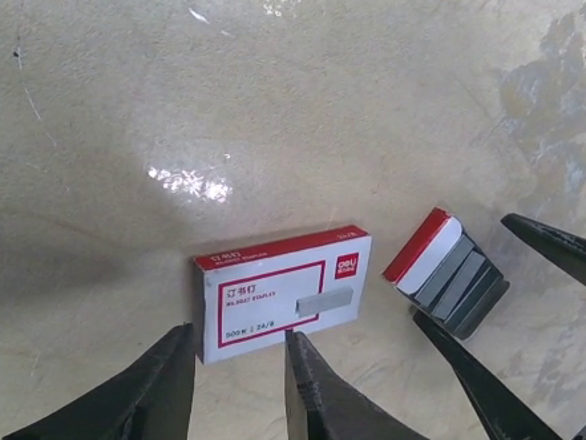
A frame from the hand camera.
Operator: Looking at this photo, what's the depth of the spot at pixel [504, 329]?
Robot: 30.7 centimeters
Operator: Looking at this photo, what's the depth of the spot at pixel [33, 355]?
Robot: 15.4 centimeters
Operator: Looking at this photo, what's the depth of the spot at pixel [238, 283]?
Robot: 17.3 centimeters
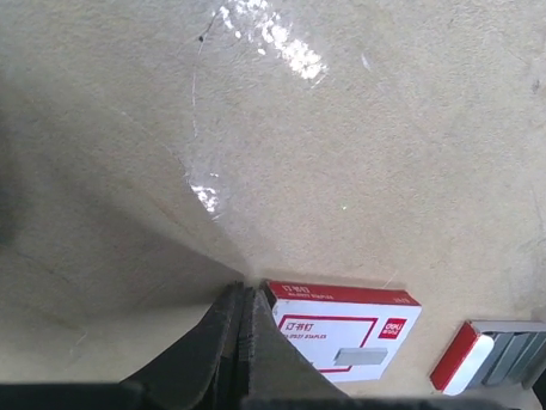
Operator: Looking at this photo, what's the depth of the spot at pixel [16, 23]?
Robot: 9.3 centimeters
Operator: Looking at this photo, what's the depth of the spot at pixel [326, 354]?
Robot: 16.9 centimeters
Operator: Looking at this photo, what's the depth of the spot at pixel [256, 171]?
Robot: 13.2 centimeters
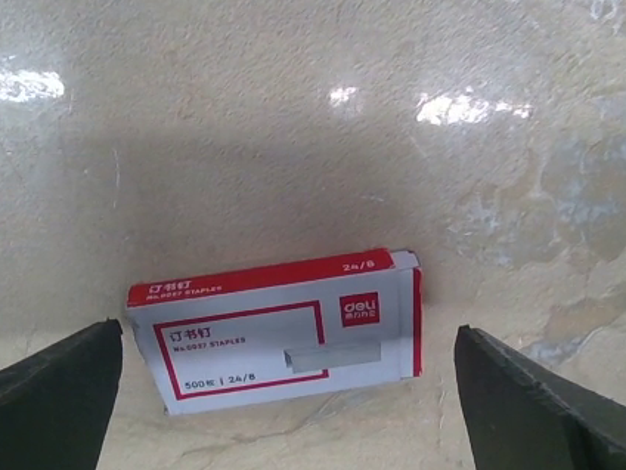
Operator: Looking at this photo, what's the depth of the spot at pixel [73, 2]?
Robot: 11.7 centimeters
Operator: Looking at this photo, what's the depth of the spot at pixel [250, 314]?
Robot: 14.7 centimeters
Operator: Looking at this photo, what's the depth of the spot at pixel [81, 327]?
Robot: 15.6 centimeters
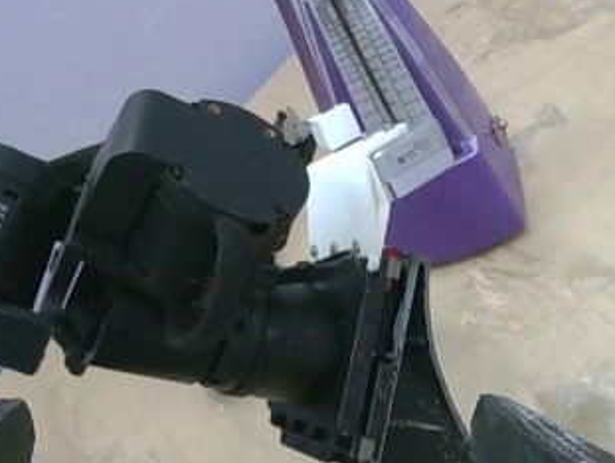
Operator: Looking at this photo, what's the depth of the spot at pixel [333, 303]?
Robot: 34.0 centimeters
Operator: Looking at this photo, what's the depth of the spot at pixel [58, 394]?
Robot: 67.6 centimeters
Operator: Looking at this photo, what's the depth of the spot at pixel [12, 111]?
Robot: 73.7 centimeters
